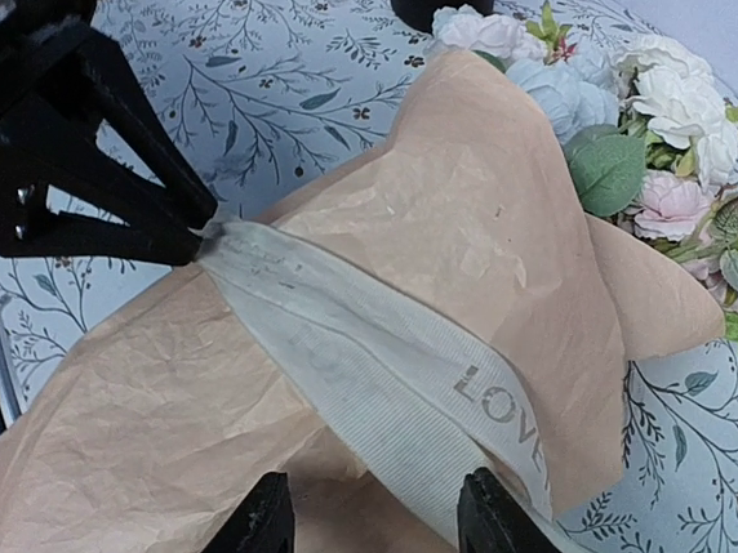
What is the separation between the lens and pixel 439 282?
4.72 inches

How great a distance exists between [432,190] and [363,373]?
0.058 m

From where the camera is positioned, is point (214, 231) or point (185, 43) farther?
point (185, 43)

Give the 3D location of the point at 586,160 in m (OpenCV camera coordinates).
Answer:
(0.105, -0.056, 0.190)

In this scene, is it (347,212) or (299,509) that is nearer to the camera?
(299,509)

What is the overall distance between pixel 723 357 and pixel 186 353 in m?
0.312

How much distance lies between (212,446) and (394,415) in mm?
51

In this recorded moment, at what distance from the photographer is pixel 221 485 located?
10.1 centimetres

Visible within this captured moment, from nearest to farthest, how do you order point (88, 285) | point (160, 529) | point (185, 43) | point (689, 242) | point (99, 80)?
point (160, 529)
point (99, 80)
point (689, 242)
point (88, 285)
point (185, 43)

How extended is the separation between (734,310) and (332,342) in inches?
8.53

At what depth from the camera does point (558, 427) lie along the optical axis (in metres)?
0.130

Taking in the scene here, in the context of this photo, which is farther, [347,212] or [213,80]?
[213,80]

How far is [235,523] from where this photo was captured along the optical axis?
7.0 centimetres

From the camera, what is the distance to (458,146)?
132 mm

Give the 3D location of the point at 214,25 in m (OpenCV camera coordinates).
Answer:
(-0.153, -0.248, 0.368)

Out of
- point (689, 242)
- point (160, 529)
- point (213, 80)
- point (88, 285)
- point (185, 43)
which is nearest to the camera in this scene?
point (160, 529)

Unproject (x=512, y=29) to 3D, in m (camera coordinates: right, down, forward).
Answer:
(0.084, -0.145, 0.220)

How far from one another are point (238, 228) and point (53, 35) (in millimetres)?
96

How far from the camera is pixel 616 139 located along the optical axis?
186mm

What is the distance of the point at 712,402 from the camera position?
21.3 centimetres

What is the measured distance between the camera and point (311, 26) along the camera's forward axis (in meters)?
0.361

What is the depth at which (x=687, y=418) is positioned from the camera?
210 millimetres

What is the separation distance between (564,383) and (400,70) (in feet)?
0.944
